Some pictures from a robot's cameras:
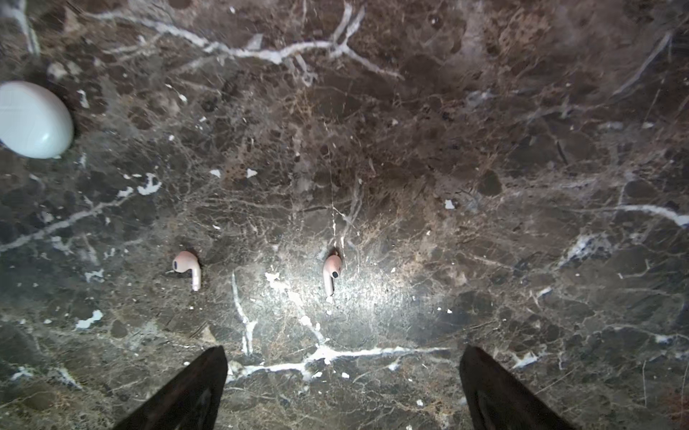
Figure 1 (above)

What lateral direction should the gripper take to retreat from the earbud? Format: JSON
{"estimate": "right"}

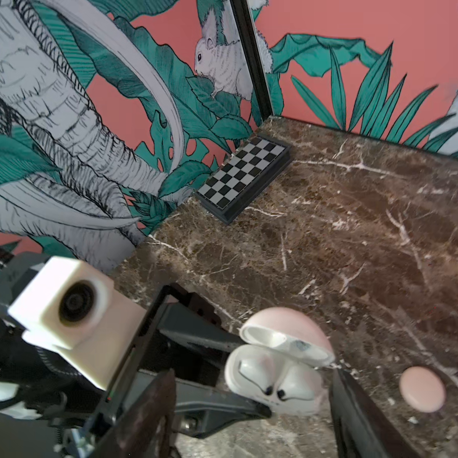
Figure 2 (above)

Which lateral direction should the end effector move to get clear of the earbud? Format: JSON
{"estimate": "left"}

